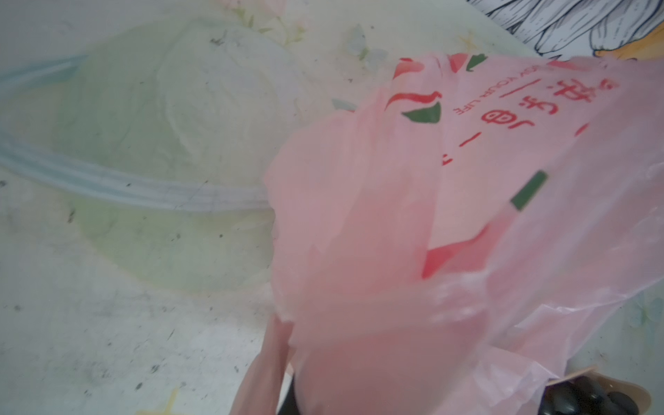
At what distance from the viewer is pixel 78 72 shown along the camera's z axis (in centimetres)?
14.4

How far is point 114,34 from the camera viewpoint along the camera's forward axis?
0.153m

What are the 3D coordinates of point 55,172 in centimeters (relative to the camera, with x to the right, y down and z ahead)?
(-17.0, -2.0, 13.8)

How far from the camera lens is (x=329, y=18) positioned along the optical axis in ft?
0.705

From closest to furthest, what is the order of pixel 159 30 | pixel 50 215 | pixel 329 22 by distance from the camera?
pixel 50 215 < pixel 159 30 < pixel 329 22

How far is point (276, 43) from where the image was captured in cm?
19.5

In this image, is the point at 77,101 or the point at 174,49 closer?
the point at 77,101

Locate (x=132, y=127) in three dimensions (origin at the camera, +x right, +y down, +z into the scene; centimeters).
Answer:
(-13.6, -5.1, 15.4)

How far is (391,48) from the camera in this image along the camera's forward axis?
239 mm

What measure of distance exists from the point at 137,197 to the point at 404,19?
0.291 metres

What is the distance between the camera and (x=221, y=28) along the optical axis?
0.179 meters

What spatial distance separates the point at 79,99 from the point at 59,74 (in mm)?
18

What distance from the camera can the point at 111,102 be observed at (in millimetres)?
150

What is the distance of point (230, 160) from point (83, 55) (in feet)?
0.358

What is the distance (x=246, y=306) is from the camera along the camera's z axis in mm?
173

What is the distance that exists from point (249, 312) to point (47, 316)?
11.3 centimetres

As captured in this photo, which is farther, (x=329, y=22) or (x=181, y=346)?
(x=329, y=22)
